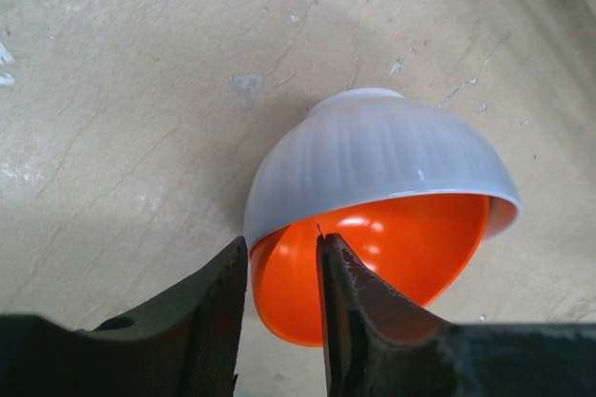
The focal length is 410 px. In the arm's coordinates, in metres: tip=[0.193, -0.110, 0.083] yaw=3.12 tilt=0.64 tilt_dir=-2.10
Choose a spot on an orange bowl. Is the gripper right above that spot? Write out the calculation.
Orange bowl: pixel (413, 236)
Where the gripper would land: (246, 182)
Gap right in the image: about 0.076 m
Gap up in the image: about -0.023 m
Image right, in the arm's axes = (cos(yaw), sin(yaw)) = (cos(3.12), sin(3.12)) = (-1.000, 0.022)
Image up, in the arm's axes = (-sin(yaw), cos(yaw)) = (-0.022, -1.000)
Move = gap right * image right + gap up * image up = 0.076 * (-1.000, 0.022) + (-0.023) * (-0.022, -1.000) = (-0.075, 0.025) m
New position = tip + move = (0.193, -0.110) + (-0.075, 0.025) = (0.118, -0.085) m
Length of the move = sqrt((-0.075)^2 + 0.025^2) = 0.079 m
Lined up (within 0.02 m)? 0.079 >= 0.02, so no
